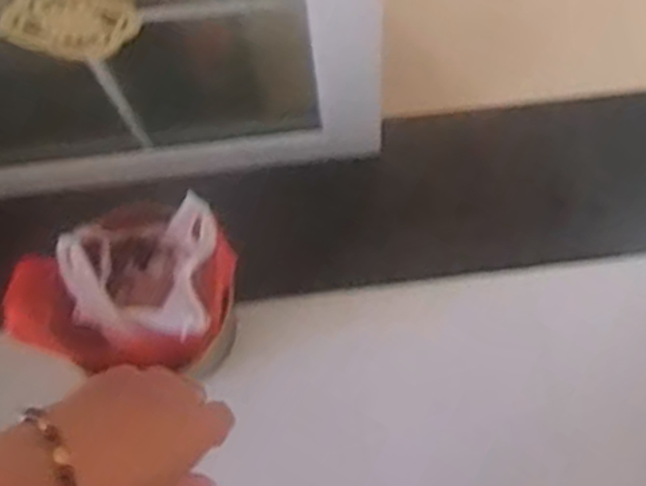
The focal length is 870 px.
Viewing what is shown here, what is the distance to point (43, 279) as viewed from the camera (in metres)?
1.114

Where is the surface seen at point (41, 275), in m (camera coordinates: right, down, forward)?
(-0.350, 0.037, 1.110)

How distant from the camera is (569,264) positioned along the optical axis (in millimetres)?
1449

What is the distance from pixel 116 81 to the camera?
1.300 metres

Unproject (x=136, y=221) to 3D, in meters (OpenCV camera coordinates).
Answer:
(-0.255, -0.032, 1.209)

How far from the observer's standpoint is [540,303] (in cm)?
144.8

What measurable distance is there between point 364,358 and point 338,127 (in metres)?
0.374

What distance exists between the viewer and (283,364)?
140.6cm

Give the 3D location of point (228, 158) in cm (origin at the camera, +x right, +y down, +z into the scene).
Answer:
(-15.4, -14.1, 142.7)

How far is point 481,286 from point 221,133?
0.497 metres

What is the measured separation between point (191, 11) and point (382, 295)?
1.925 ft

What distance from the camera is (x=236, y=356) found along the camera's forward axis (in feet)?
4.584

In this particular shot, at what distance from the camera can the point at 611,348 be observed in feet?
4.767

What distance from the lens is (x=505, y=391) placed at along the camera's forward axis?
1440mm

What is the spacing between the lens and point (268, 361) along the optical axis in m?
1.405
